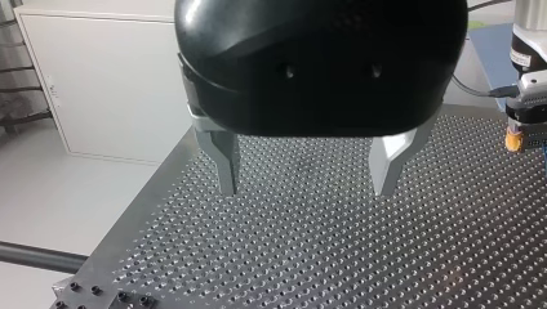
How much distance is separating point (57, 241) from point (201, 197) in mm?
1275

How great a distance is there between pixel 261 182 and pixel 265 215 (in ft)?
0.29

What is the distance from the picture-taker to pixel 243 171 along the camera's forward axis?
73.0 cm

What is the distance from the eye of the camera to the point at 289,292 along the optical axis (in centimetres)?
51.4

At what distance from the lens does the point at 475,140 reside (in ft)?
2.73

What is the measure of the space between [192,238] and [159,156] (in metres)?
1.50

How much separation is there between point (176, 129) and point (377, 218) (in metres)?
1.44

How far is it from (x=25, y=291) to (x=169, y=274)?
1.31 metres

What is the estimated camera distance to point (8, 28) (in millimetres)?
2000

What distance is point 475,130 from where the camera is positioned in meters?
0.86

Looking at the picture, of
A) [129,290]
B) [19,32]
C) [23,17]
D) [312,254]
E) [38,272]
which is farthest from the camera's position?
[19,32]

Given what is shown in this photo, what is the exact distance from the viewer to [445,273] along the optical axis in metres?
0.54

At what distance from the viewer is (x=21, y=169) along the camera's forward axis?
204.1cm

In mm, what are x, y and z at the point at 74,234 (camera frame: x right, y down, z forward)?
(-864, 290, 1670)

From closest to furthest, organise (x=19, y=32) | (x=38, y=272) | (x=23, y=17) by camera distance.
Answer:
(x=38, y=272), (x=23, y=17), (x=19, y=32)

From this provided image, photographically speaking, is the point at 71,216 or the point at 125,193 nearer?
the point at 71,216

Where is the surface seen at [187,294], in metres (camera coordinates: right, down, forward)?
(-0.117, 0.166, 0.510)

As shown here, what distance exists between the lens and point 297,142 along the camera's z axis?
2.684 feet

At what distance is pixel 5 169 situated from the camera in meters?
2.04

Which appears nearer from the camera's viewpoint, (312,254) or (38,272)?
(312,254)

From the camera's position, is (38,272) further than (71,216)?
No

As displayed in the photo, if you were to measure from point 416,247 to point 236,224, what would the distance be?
0.27 m

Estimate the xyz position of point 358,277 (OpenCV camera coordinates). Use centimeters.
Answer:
(10.9, 15.1, 53.6)
